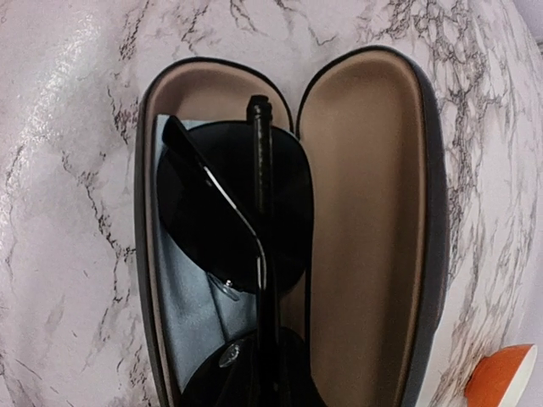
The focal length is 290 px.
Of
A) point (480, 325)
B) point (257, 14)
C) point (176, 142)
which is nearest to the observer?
point (176, 142)

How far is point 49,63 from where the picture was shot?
0.289 feet

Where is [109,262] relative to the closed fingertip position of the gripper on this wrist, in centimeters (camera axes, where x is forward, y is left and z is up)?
(0.9, 6.2, 2.8)

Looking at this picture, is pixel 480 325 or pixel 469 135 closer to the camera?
pixel 469 135

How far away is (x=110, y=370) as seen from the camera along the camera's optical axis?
0.101 meters

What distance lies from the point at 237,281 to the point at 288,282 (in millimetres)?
17

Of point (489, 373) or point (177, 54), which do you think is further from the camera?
point (489, 373)

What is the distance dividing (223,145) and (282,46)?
0.251ft

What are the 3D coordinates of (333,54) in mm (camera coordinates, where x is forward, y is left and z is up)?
(140, -37, 78)

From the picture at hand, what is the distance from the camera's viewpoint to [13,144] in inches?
3.33

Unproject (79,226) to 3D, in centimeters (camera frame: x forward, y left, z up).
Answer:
(9.7, 7.1, -1.0)

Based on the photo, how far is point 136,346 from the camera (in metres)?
0.106

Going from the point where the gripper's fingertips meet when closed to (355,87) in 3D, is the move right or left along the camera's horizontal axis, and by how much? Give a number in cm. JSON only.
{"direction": "right", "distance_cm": 2.5}

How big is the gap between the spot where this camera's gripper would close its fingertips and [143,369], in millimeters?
60

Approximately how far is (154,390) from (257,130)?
121 mm

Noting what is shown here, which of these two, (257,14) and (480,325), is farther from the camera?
(480,325)

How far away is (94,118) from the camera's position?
0.098 meters

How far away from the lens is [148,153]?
0.259 feet

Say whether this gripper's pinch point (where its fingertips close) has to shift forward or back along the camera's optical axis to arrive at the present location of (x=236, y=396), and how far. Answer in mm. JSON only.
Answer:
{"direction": "back", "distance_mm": 34}

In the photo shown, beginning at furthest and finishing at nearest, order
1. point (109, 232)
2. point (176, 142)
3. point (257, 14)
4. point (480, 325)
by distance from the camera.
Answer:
point (480, 325), point (257, 14), point (109, 232), point (176, 142)

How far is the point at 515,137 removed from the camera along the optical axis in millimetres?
243

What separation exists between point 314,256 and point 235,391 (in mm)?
49

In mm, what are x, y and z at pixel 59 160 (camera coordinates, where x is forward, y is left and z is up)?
(93, 79, 16)

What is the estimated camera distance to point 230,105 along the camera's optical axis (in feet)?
0.311

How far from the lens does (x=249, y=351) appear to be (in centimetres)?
8.1

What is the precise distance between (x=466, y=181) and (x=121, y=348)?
0.249 metres

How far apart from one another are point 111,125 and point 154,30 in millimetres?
46
